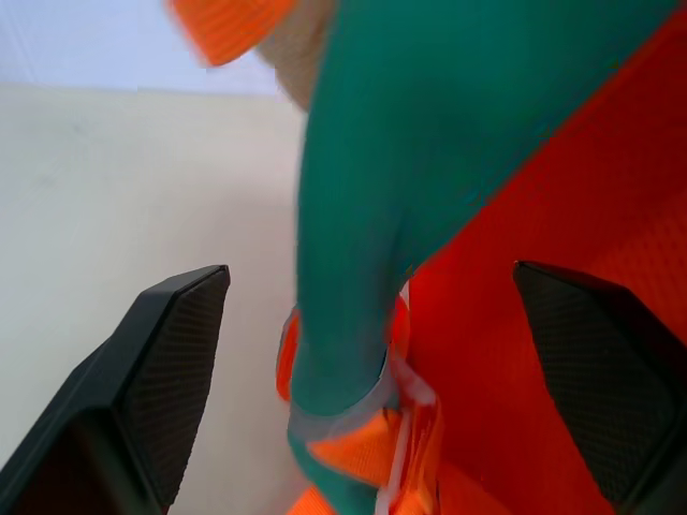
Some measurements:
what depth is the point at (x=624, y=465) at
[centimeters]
6.7
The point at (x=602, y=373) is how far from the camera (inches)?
2.9
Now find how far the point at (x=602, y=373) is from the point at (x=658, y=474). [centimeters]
1.7
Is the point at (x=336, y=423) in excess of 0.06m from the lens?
Yes.
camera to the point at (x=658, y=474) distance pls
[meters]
0.062
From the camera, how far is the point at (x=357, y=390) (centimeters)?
9.7
